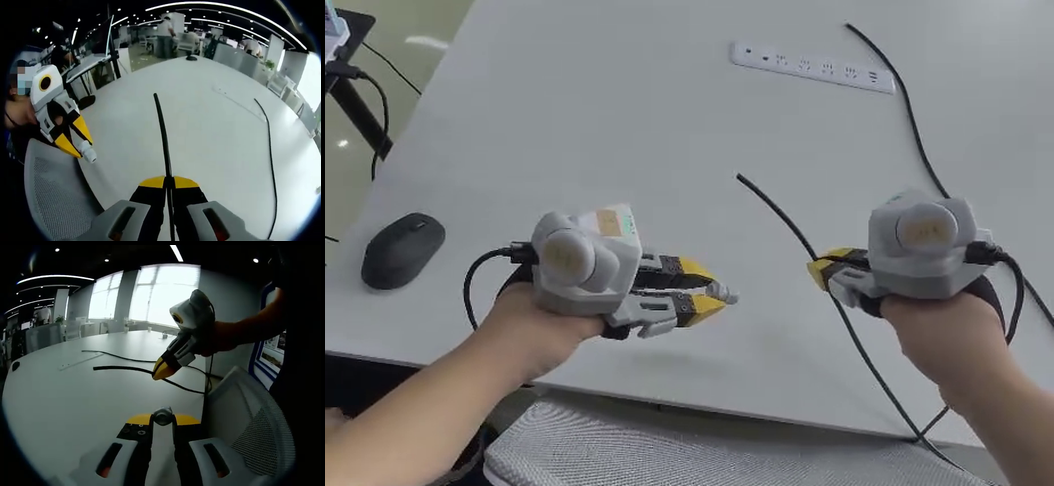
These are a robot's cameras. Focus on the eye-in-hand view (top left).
the point at (190, 37) depth (from camera) - 78 in
the point at (224, 174) camera distance - 8 in
measured depth of the point at (111, 194) - 7 in
lens-to-point at (225, 134) distance - 11 in
camera-nearest of the point at (200, 156) and the point at (86, 110) - The point at (200, 156)
lens-to-point at (78, 168) distance - 8 in
direct distance the point at (200, 156)–the point at (78, 168) - 13 in
